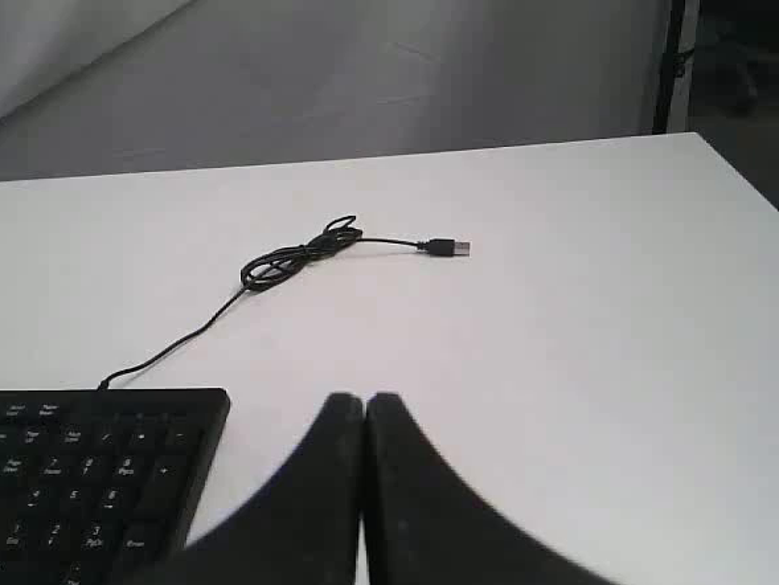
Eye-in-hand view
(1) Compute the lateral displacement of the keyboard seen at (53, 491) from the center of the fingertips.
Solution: 0.136 metres to the left.
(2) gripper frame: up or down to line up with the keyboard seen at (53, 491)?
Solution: Down.
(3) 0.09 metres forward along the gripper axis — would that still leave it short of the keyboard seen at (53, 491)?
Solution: Yes.
